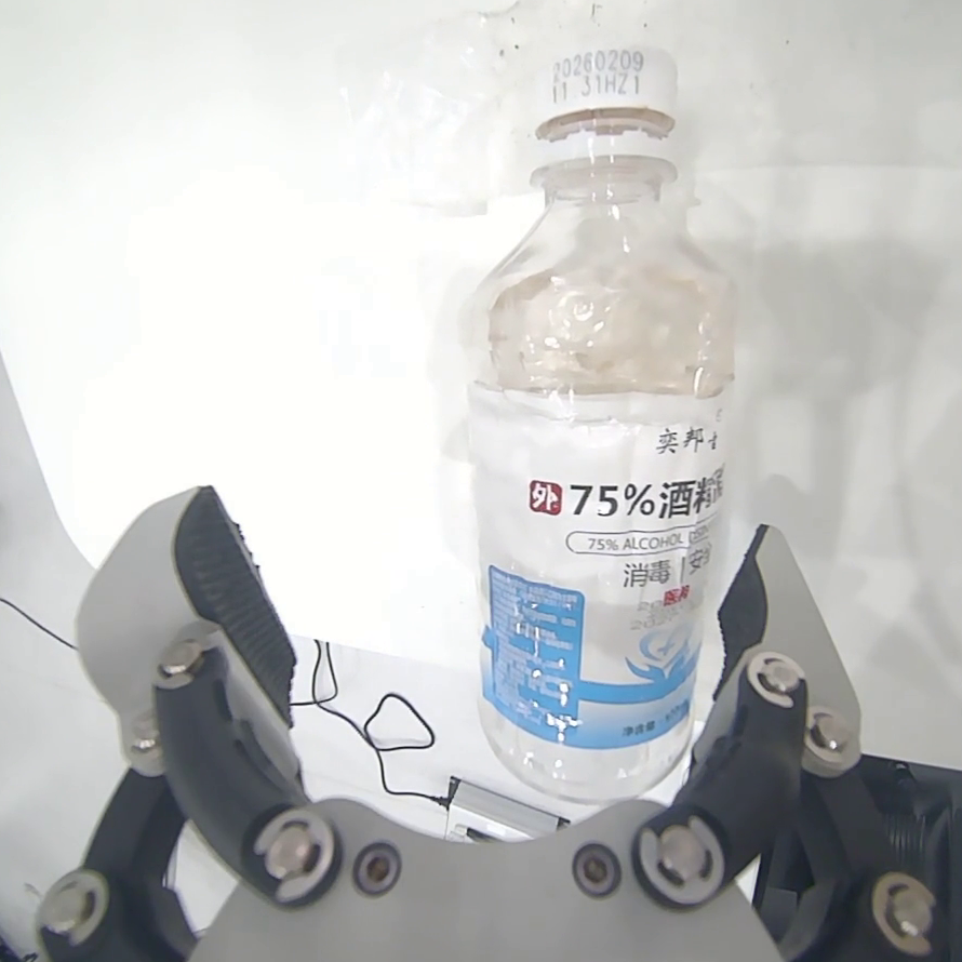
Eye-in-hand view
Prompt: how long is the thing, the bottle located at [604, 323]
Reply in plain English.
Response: 15.8 cm or so.

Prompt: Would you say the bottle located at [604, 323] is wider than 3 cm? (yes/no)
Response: Yes

